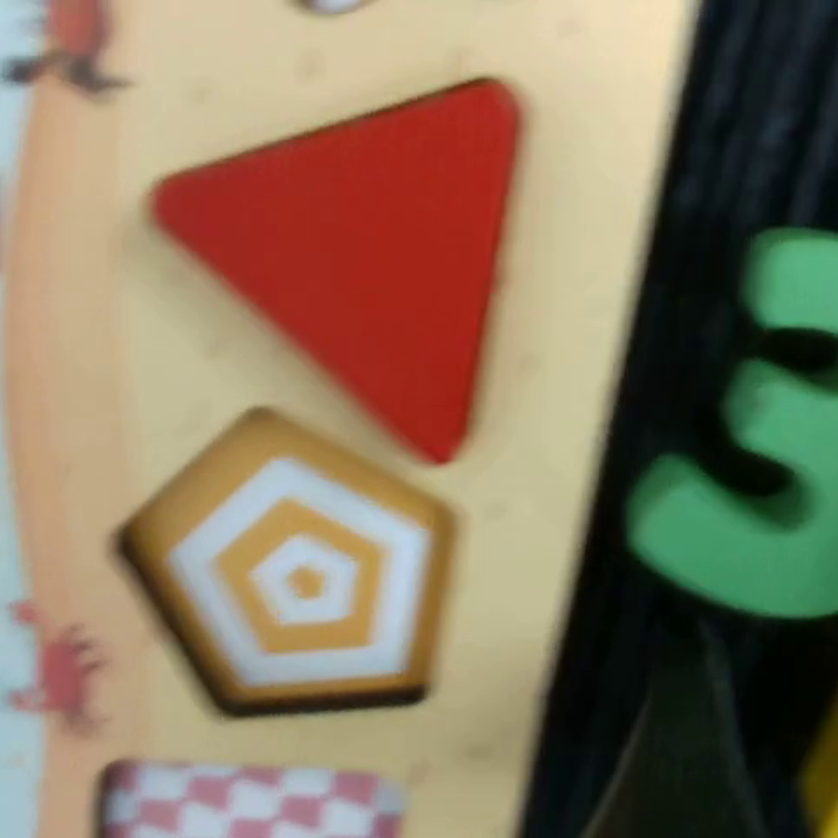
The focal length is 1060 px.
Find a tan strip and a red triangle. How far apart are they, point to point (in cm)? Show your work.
Tan strip: pixel (576, 262), depth ~ 9.8 cm
Red triangle: pixel (365, 243), depth ~ 9.4 cm
Offset in the image plane ~ 1.9 cm
Depth offset = 9.8 - 9.4 = 0.4 cm
Distance = sqrt(offset in the image plane**2 + depth offset**2) = sqrt(1.9**2 + 0.4**2) = 1.9 cm
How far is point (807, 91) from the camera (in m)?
0.097
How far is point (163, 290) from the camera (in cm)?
10.0
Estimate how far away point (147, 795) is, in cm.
11.6
